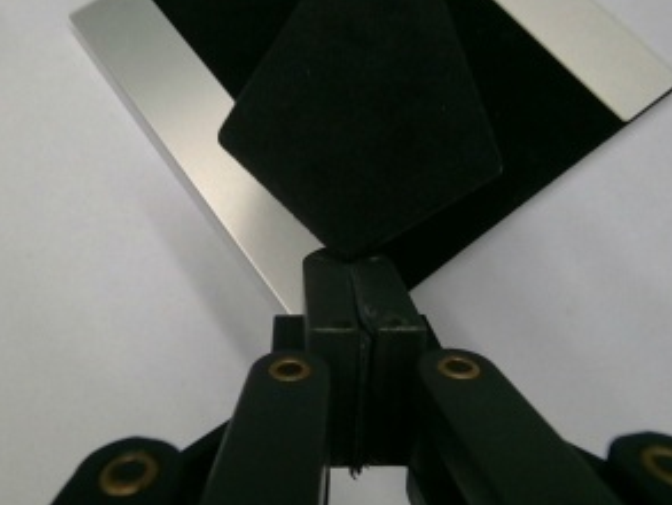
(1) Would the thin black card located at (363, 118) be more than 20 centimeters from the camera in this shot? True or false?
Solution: False
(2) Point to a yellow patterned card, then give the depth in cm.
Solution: There isn't a yellow patterned card in this view.
